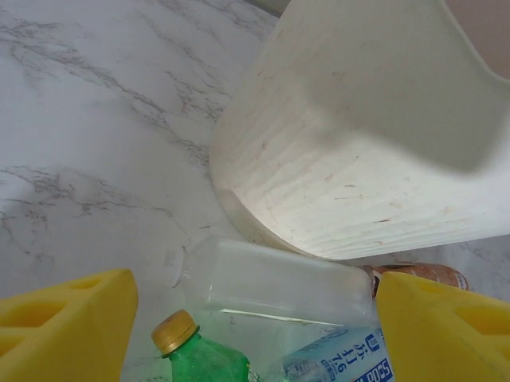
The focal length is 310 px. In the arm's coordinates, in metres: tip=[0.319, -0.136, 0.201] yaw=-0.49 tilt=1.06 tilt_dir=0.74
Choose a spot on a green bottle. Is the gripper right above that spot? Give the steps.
Green bottle: at (201, 360)
Going straight down, the gripper lands at: (132, 317)
Error right in the picture: about 0.043 m
Error up in the picture: about -0.028 m
Picture right, in the arm's axes = (cos(yaw), sin(yaw)) = (cos(-0.49), sin(-0.49)) = (0.882, -0.471)
Picture up, in the arm's axes = (-sin(yaw), cos(yaw)) = (0.471, 0.882)
Move = error right * picture right + error up * picture up = 0.043 * (0.882, -0.471) + (-0.028) * (0.471, 0.882) = (0.025, -0.045) m
Target = tip + move = (0.319, -0.136) + (0.025, -0.045) = (0.344, -0.181) m
Distance to move = sqrt(0.025^2 + (-0.045)^2) = 0.051 m
Lined up (within 0.02 m)? 0.051 >= 0.02, so no
